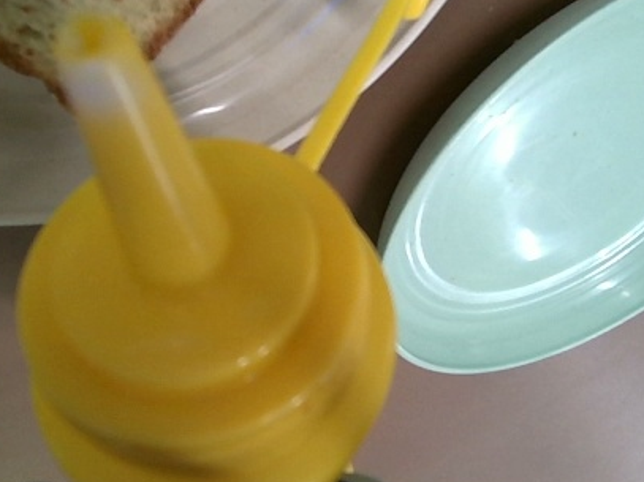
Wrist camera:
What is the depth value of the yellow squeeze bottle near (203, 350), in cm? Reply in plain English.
The range from the camera to the yellow squeeze bottle near (203, 350) is 9.2 cm.

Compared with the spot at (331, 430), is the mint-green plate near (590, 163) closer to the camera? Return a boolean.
False

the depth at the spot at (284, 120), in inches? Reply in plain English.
Measured from the camera, the spot at (284, 120) is 6.1 in away.

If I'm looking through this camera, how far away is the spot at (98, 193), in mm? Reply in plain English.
The distance between the lens and the spot at (98, 193) is 109 mm.

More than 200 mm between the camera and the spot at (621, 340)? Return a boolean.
True

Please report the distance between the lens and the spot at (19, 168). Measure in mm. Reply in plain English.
The range from the camera to the spot at (19, 168) is 146 mm.

